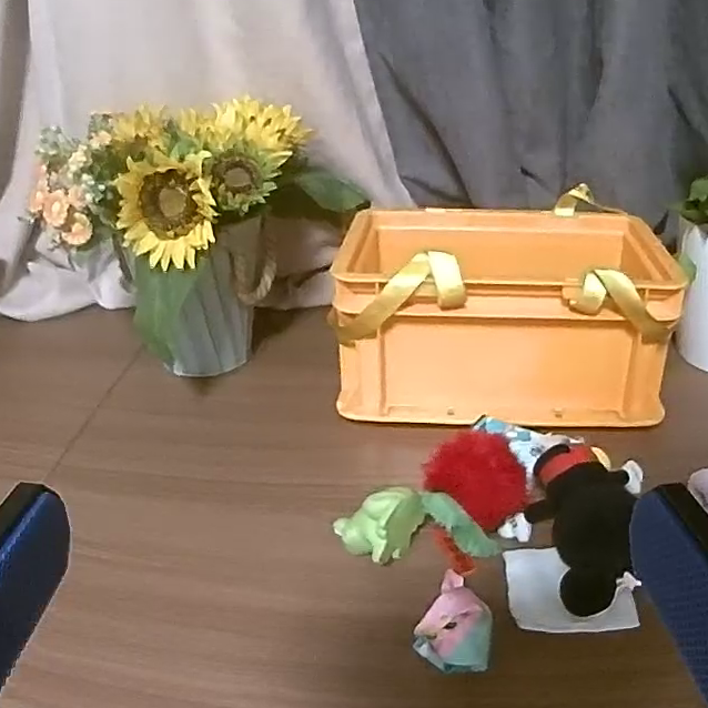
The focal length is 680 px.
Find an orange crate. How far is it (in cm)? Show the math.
Pixel: (503, 367)
Edge pixels: (330, 311), (683, 311)
Size in pixels = 683 − 330 = 353 px
Actual size ≈ 28.6 cm
Distance = focal length × actual size ÷ size in pixels = 680 × 28.6 ÷ 353 = 55.1 cm
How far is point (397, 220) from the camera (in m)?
0.685
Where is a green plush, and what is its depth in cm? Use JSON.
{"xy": [381, 523], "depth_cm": 41.7}
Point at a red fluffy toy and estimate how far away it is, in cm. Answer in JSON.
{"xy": [475, 478], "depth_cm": 42.8}
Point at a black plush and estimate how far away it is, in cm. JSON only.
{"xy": [580, 528], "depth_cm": 40.0}
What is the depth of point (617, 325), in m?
0.520
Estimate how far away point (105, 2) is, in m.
0.654
